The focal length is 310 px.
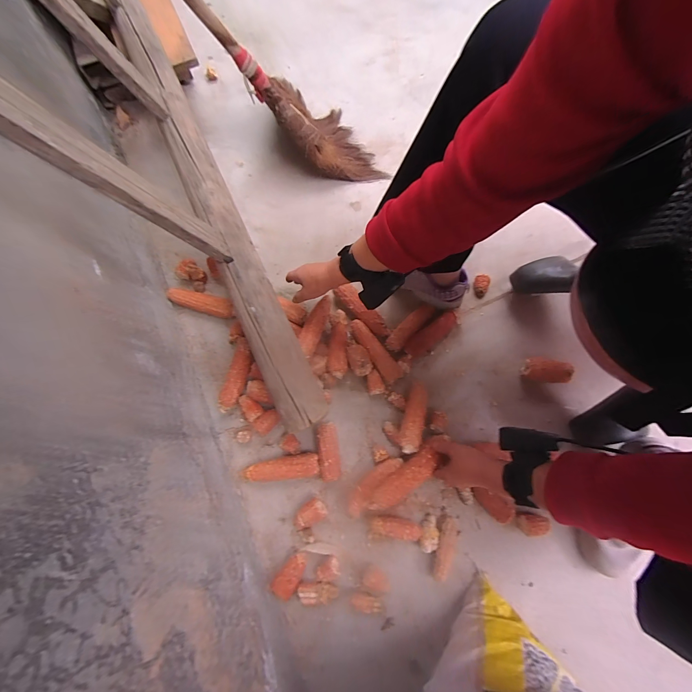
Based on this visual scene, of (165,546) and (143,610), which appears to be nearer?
(143,610)

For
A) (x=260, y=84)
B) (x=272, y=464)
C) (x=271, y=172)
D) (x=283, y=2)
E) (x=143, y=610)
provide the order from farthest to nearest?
(x=283, y=2)
(x=271, y=172)
(x=260, y=84)
(x=272, y=464)
(x=143, y=610)

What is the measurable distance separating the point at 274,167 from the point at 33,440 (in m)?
0.716

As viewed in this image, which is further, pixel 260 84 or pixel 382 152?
pixel 382 152

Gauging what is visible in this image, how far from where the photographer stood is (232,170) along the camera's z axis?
2.463ft

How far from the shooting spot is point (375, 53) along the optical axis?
0.868 m

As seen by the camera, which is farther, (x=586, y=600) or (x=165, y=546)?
(x=586, y=600)

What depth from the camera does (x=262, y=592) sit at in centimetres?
48.7

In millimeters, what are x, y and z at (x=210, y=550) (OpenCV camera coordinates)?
(-184, 278, 423)

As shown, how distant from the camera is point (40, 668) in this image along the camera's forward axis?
19.8cm

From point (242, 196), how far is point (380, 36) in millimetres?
644

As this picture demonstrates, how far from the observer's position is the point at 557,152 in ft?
0.690

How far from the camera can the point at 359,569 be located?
51.0 centimetres

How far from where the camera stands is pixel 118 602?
264 mm

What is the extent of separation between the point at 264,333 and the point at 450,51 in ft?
3.188

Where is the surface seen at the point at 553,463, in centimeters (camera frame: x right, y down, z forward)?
(24.5, 13.8, 36.7)

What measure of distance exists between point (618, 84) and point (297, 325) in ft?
1.697

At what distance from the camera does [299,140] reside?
65.5 centimetres

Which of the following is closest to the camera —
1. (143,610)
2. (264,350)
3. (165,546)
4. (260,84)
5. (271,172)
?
(143,610)

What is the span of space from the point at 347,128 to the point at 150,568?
0.909 meters

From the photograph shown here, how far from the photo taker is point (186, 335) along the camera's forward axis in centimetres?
63.8

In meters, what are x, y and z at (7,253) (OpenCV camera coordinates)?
(-0.341, -0.093, 0.313)

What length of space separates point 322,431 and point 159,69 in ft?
2.340
